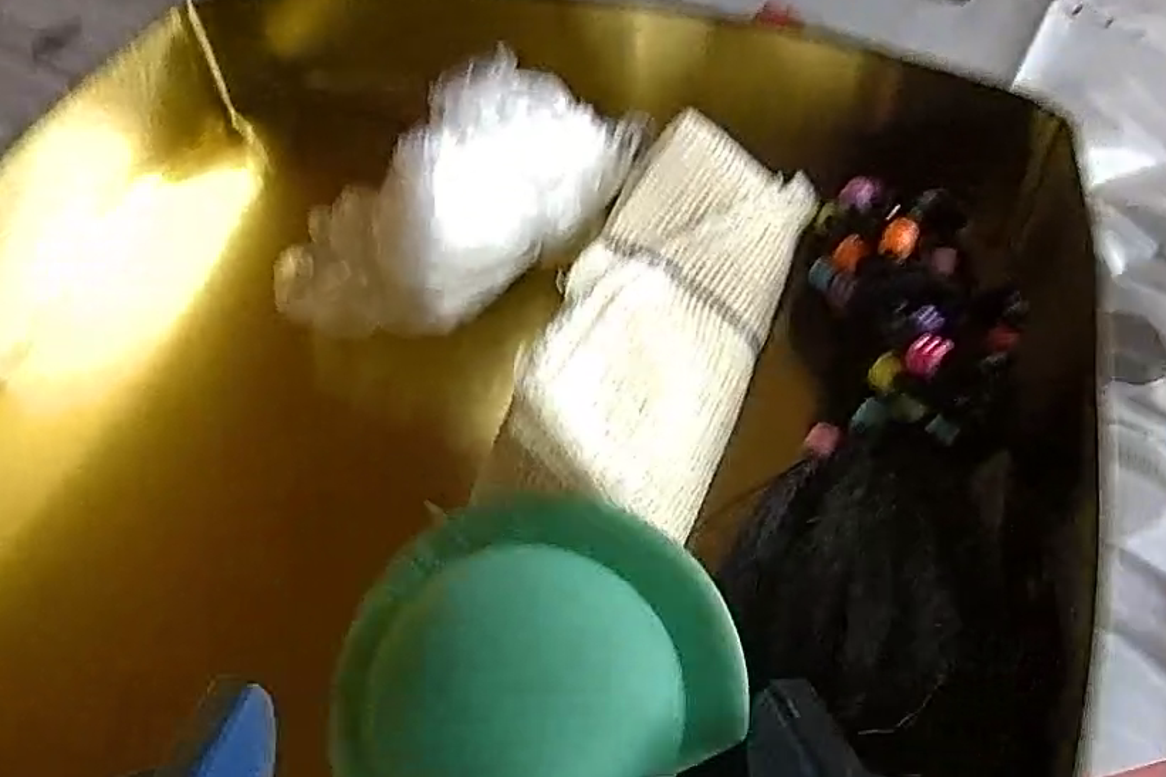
**Question:** In this photo, which way should my eyes move to go from the cream cloth roll to the black beaded hairpiece, left or right?
A: right
B: left
**Answer:** A

**Question:** In image coordinates where x increases rightward, what sign, positive or negative, does the horizontal displacement from the cream cloth roll to the white plastic wad have?
A: negative
B: positive
**Answer:** A

**Question:** Suppose an object were set at the exact midpoint of the green-capped squeeze bottle at (530, 691) and the black beaded hairpiece. Would it show up right of the green-capped squeeze bottle at (530, 691) in the image?
A: yes
B: no
**Answer:** A

